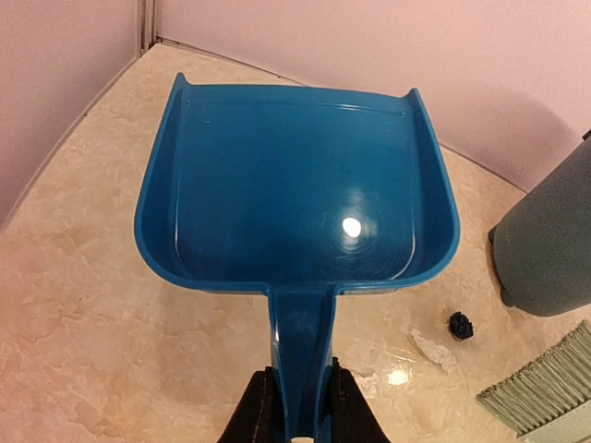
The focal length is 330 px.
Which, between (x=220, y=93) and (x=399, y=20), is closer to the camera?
(x=220, y=93)

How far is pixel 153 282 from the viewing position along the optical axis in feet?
1.040

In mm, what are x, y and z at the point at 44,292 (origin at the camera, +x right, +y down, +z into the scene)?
(-268, 75, 270)

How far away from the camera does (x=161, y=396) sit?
0.864ft

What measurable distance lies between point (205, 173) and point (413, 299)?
35.1 cm

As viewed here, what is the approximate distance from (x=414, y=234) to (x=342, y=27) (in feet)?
1.591

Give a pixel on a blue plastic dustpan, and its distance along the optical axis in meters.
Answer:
[295,185], 0.132 meters

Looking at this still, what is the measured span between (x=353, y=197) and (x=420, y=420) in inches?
13.10

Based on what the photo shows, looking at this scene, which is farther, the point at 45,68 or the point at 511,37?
the point at 511,37

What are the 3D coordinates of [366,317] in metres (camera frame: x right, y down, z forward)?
(0.082, 0.112, 0.369)

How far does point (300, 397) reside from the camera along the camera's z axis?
3.21 inches

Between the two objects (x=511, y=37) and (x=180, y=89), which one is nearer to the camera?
(x=180, y=89)

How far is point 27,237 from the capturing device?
28.8 cm

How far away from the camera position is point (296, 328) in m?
0.089

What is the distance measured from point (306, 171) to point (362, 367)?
28.2 centimetres

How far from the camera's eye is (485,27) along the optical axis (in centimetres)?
40.7

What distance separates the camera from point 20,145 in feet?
1.039

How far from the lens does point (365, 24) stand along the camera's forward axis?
0.465 meters
